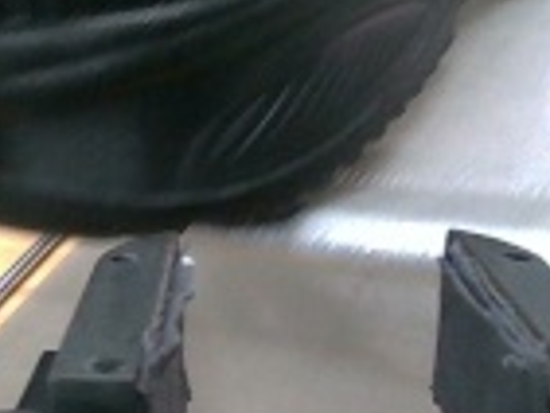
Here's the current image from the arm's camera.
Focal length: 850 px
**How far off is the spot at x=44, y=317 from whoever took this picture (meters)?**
0.483 metres

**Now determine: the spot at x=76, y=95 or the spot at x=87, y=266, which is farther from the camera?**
the spot at x=87, y=266

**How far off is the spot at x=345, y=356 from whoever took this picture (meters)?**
0.393 metres

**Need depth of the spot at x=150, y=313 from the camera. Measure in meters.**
0.084 metres

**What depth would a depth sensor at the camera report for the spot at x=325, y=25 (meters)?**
0.151 metres

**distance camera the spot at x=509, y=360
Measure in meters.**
0.080 metres

